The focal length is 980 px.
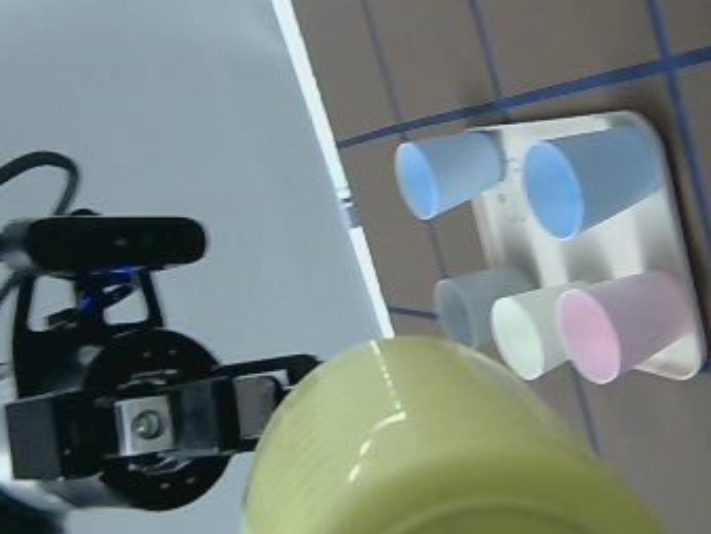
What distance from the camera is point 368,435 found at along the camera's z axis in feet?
0.469

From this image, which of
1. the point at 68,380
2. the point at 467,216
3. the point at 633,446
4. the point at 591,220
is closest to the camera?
the point at 68,380

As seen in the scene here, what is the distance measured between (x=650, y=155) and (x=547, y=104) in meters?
0.151

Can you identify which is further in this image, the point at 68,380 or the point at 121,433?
the point at 68,380

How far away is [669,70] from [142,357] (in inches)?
18.26

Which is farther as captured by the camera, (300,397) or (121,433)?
(121,433)

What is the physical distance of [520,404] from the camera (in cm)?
15.9

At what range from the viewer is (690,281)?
74.1 cm

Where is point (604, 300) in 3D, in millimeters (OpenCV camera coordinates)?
(186, 25, 728)

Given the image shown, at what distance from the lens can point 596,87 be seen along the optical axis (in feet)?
2.555

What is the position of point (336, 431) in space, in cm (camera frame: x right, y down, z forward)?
(-0.3, 2.6, 15.2)

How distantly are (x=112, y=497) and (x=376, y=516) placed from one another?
0.706 ft

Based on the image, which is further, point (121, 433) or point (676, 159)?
point (676, 159)

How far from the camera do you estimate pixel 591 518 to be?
0.123m

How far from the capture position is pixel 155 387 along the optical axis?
356mm

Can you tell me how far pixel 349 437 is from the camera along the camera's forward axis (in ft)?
0.481

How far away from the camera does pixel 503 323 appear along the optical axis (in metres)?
0.875

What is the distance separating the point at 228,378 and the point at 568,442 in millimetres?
222

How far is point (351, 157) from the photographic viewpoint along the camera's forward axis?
1.323 m

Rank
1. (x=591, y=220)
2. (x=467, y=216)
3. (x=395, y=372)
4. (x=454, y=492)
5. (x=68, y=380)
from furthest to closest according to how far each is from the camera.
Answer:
1. (x=467, y=216)
2. (x=591, y=220)
3. (x=68, y=380)
4. (x=395, y=372)
5. (x=454, y=492)

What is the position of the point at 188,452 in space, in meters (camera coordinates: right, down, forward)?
(-0.053, 0.059, 0.313)

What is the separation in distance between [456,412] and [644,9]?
2.036ft

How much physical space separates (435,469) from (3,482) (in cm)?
32.2
